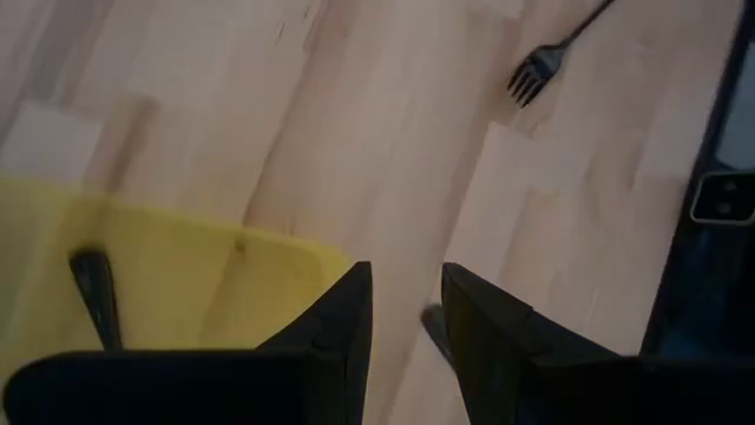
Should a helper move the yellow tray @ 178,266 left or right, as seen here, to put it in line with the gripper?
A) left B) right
B)
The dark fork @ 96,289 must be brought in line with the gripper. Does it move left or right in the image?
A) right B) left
A)
